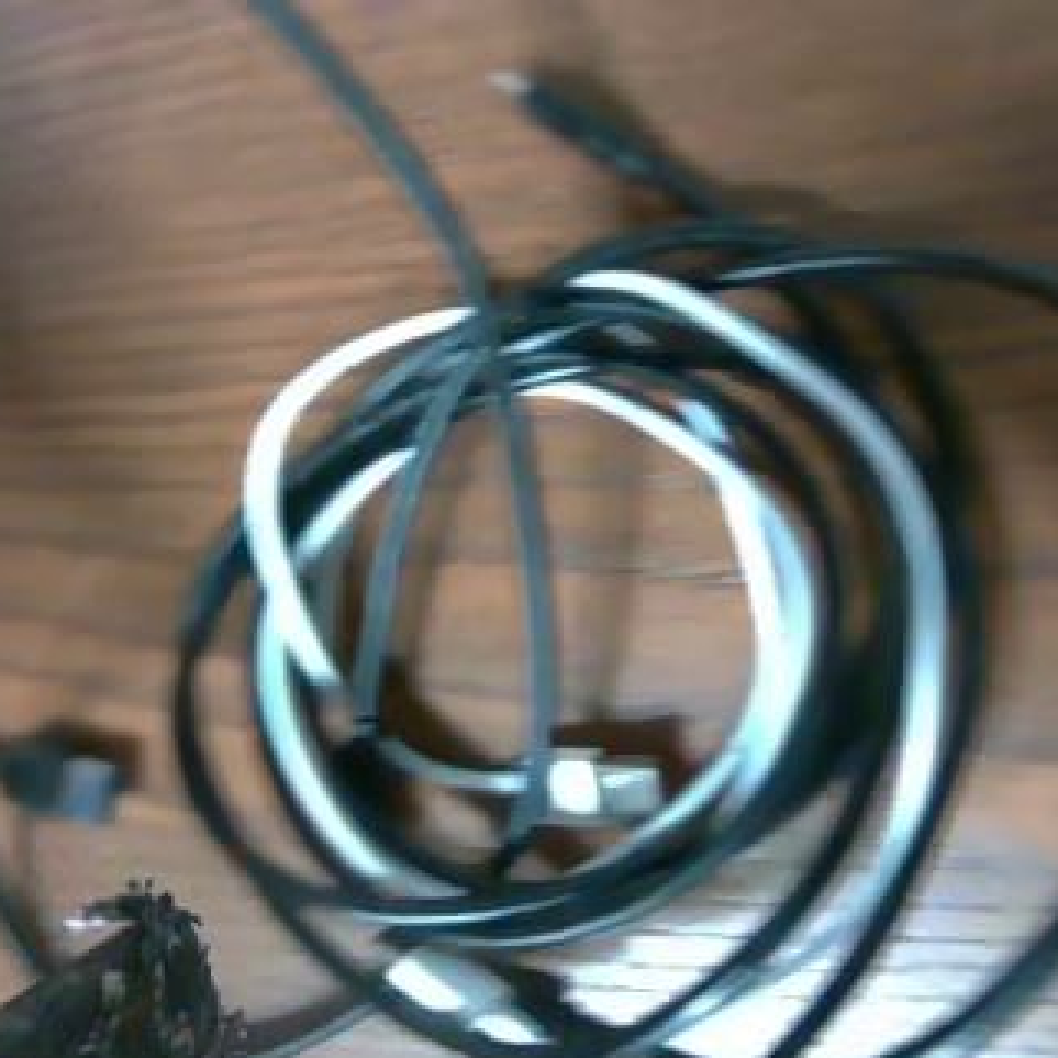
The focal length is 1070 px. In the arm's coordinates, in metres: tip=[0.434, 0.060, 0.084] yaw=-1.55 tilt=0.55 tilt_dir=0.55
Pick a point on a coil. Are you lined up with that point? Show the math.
Coil: pixel (601, 660)
Spot straight below the gripper: (814, 819)
Offset right in the image ≈ -0.038 m
Offset up in the image ≈ 0.026 m
Image right, in the arm's axes = (cos(yaw), sin(yaw)) = (cos(-1.55), sin(-1.55)) = (0.021, -1.000)
Image up, in the arm's axes = (-sin(yaw), cos(yaw)) = (1.000, 0.021)
Move = offset right * image right + offset up * image up = -0.038 * (0.021, -1.000) + 0.026 * (1.000, 0.021) = (0.025, 0.039) m
Target = tip + move = (0.434, 0.060) + (0.025, 0.039) = (0.459, 0.099) m
Length of the move = sqrt(0.025^2 + 0.039^2) = 0.046 m
Lined up (within 0.02 m)? 0.046 >= 0.02, so no
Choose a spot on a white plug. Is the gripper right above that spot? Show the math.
White plug: pixel (588, 786)
Spot straight below the gripper: (814, 819)
Offset right in the image ≈ -0.039 m
Offset up in the image ≈ 0.004 m
Image right, in the arm's axes = (cos(yaw), sin(yaw)) = (cos(-1.55), sin(-1.55)) = (0.021, -1.000)
Image up, in the arm's axes = (-sin(yaw), cos(yaw)) = (1.000, 0.021)
Move = offset right * image right + offset up * image up = -0.039 * (0.021, -1.000) + 0.004 * (1.000, 0.021) = (0.003, 0.039) m
Target = tip + move = (0.434, 0.060) + (0.003, 0.039) = (0.437, 0.099) m
Length of the move = sqrt(0.003^2 + 0.039^2) = 0.039 m
Lined up (within 0.02 m)? 0.039 >= 0.02, so no
